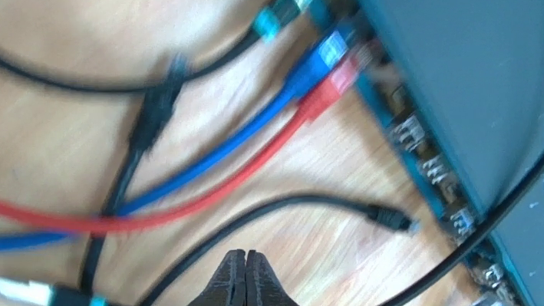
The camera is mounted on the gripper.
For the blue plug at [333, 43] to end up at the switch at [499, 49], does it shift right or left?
Right.
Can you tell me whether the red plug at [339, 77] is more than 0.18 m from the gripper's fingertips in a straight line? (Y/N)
N.
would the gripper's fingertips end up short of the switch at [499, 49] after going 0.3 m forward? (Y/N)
N.
